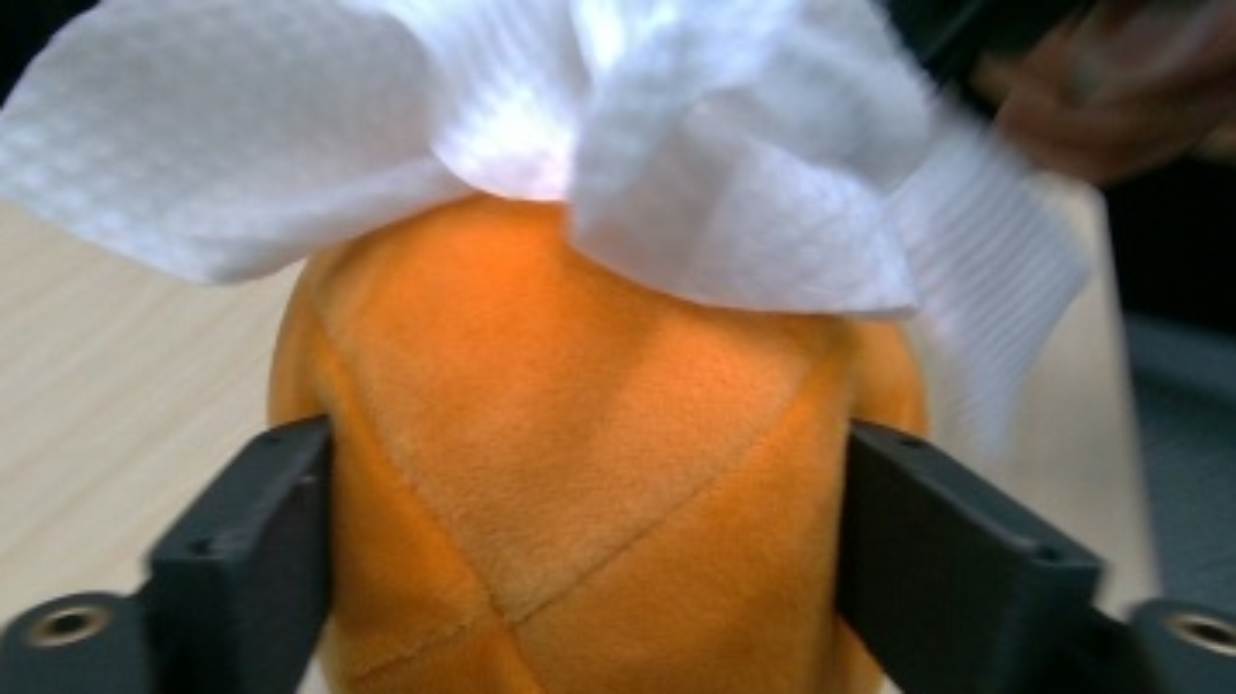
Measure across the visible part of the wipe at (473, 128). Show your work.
Real size ≈ 16.3 cm
Opposite edges: (58, 41), (1078, 257)
Size in pixels = √((1078 - 58)² + (257 - 41)²) = 1043 px
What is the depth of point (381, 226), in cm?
9.1
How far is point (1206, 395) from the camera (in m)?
1.15
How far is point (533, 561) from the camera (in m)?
0.08
